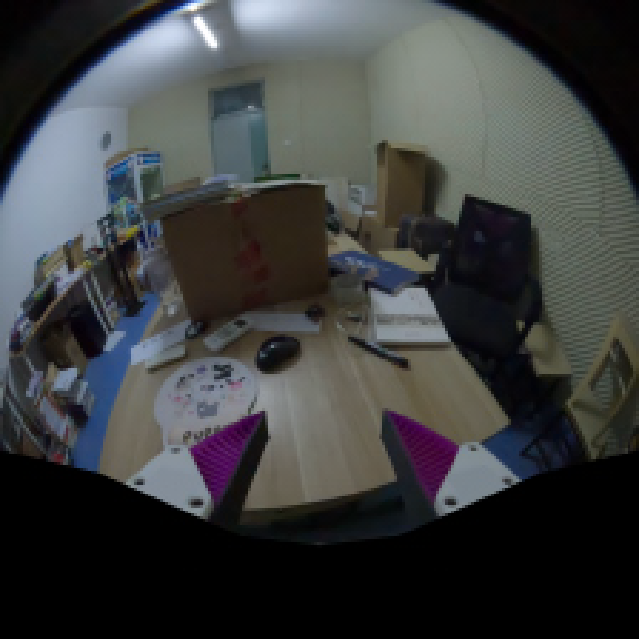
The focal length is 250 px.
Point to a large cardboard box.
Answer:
(241, 243)

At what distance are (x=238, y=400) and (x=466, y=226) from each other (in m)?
1.42

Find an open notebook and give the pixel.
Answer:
(409,315)

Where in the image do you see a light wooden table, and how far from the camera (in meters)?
[320,429], 0.378 meters

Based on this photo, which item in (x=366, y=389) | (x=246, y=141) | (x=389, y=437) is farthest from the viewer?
(x=246, y=141)

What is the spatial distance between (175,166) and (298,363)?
4.14 meters

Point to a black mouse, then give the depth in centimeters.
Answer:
[278, 352], 50.1 centimeters

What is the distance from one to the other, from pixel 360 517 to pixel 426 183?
8.784ft

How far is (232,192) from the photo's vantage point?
0.54 m

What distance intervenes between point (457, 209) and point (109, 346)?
3.41 m

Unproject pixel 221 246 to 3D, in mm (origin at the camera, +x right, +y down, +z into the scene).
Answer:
(-242, -176, 561)

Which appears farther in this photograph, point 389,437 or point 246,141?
point 246,141

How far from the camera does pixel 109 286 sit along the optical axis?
7.201 feet

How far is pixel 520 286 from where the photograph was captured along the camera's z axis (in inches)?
39.66

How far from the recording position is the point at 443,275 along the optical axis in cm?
128.6

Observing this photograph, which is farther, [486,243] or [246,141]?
[246,141]

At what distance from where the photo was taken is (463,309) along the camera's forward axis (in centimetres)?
109.1

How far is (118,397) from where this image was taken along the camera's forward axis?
421 mm

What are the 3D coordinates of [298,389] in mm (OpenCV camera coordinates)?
(-41, 131, 452)

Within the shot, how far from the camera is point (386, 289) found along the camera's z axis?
0.68m

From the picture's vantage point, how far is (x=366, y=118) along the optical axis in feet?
9.54

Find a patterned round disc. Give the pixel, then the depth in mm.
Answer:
[203,395], 440 mm
